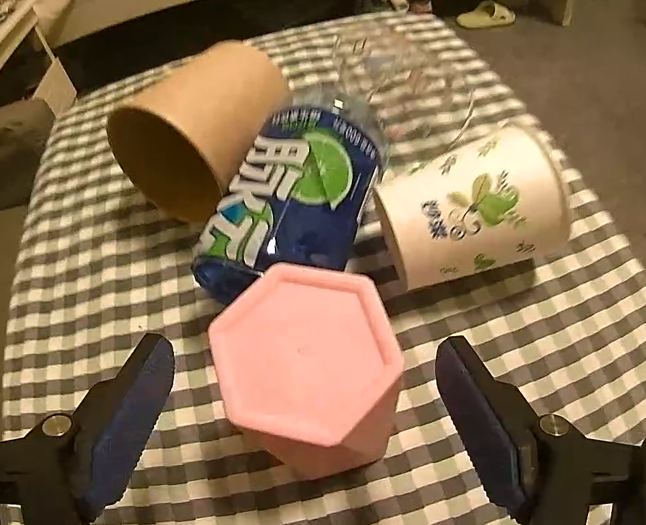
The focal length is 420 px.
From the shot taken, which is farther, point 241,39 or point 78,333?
point 241,39

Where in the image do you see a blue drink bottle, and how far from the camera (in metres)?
(292, 193), 0.167 metres

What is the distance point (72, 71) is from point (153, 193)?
1446mm

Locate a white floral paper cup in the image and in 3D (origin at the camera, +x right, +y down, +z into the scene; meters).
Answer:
(477, 206), at (0.065, -0.023, 0.168)

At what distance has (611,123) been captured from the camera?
3.141 ft

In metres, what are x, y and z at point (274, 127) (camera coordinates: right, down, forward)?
(-0.023, -0.065, 0.195)

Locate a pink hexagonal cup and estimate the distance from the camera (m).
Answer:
(310,365), 0.104 m

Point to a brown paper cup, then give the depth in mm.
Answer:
[197,131], 186 mm

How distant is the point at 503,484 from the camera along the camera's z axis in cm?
7.1

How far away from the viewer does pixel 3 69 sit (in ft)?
2.645

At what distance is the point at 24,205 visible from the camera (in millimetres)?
589

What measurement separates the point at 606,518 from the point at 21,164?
77.7 centimetres

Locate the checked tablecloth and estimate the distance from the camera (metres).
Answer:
(559,365), 0.183 metres

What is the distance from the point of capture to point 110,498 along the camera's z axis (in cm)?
6.8

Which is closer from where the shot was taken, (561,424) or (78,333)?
(561,424)

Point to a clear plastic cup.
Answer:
(402, 84)

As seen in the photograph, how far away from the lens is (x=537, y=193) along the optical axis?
0.536 feet

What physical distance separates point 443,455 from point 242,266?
0.399ft

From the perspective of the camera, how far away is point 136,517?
0.161 meters

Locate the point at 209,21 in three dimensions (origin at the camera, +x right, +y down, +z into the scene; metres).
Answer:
(-0.433, -0.921, 1.377)

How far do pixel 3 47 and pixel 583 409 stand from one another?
47.54 inches

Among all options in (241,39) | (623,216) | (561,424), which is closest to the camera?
(561,424)

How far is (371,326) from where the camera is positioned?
0.108m
